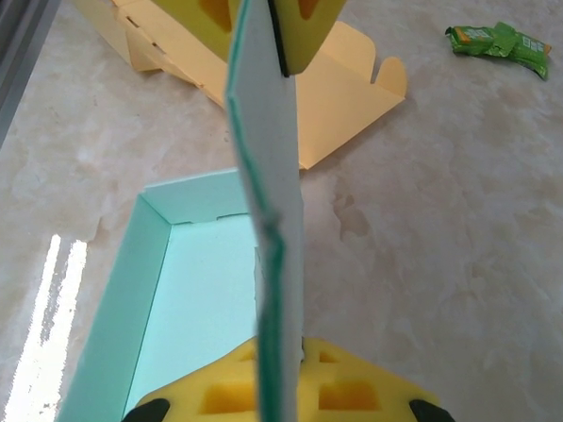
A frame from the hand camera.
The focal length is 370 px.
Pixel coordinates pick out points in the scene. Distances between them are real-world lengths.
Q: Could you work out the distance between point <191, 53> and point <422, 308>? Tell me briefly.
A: The straight-line distance between point <191, 53> and point <422, 308> is 0.321 m.
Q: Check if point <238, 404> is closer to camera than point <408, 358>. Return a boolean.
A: True
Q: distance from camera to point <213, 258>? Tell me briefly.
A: Judging by eye, point <213, 258> is 0.248 m from the camera.
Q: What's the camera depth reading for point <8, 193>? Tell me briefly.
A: Looking through the camera, point <8, 193> is about 0.275 m away.
